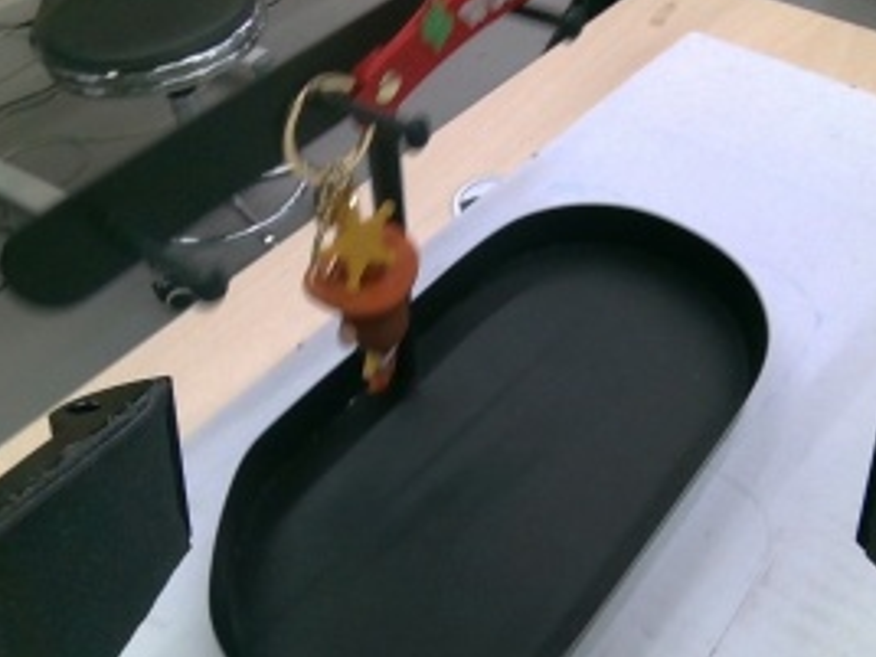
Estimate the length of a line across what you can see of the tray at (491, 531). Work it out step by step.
Physical size ≈ 15.4 cm
Opposite edges: (347, 361), (620, 579)
Size in the image = √((620 − 347)² + (579 − 361)²) = 349 px
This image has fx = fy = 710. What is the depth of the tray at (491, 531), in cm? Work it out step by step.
Depth = focal length × physical size ÷ size in the image = 710 × 15.4 ÷ 349 = 31.3 cm
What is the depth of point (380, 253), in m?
0.239
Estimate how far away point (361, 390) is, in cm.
34.6
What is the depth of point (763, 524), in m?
0.306
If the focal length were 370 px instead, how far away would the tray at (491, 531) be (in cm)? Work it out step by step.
Depth = focal length × physical size ÷ size in the image = 370 × 15.4 ÷ 349 = 16.3 cm
